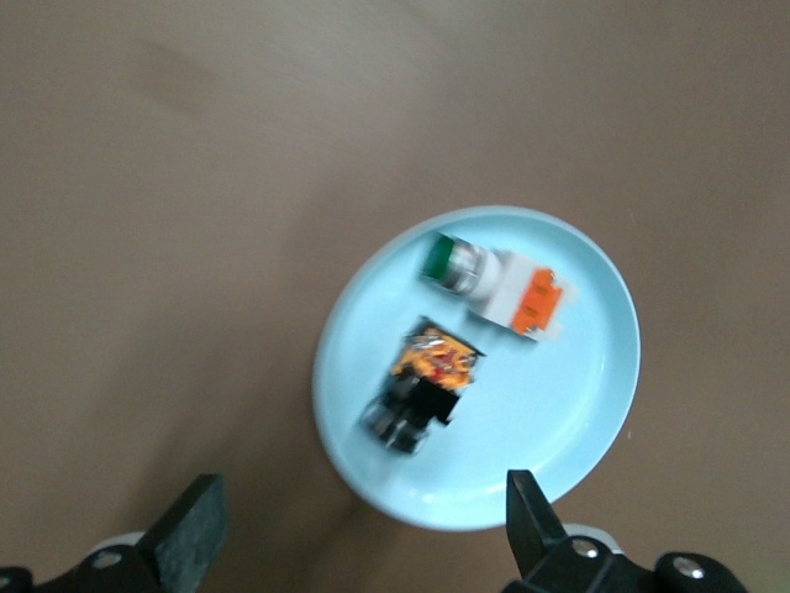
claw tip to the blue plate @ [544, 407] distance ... 15.5 cm
